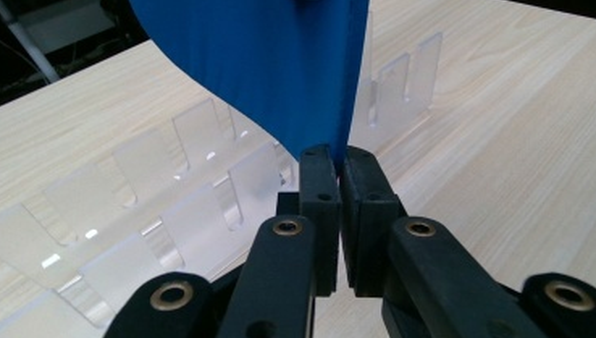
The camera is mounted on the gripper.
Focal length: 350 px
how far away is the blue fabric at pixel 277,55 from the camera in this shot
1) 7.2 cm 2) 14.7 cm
2) 14.7 cm
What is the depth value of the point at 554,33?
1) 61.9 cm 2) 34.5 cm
2) 34.5 cm
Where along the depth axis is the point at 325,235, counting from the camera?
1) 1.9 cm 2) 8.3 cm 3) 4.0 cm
2) 8.3 cm
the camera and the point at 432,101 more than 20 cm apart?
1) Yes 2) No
1) Yes
